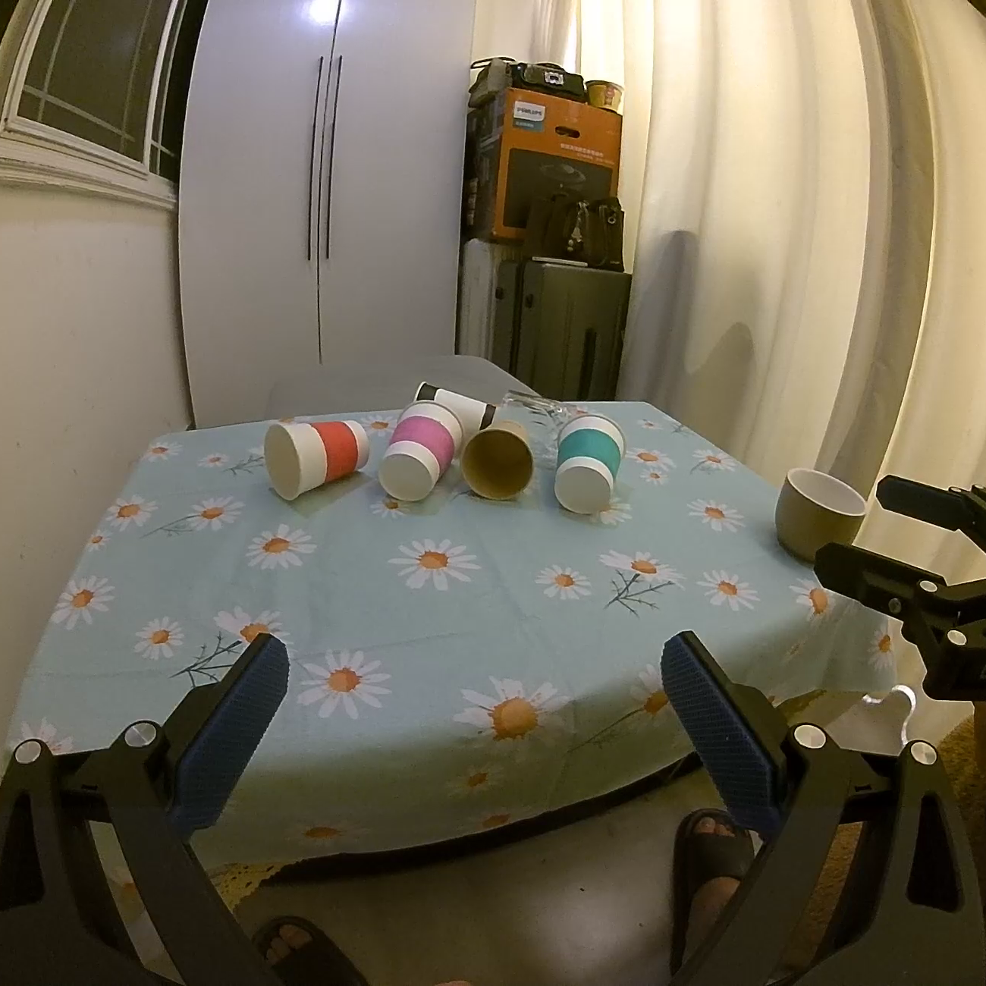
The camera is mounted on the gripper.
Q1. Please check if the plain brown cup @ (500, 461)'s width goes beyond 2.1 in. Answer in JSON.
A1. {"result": true}

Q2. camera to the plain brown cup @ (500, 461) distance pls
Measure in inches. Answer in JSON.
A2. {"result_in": 18.0}

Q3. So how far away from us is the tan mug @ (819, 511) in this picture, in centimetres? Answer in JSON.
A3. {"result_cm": 35.3}

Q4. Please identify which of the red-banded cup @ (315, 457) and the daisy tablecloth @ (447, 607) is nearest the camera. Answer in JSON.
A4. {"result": "daisy tablecloth"}

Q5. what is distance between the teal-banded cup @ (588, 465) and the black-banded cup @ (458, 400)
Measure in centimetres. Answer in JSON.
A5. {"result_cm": 18.6}

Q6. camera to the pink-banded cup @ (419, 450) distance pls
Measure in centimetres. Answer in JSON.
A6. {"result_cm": 42.2}

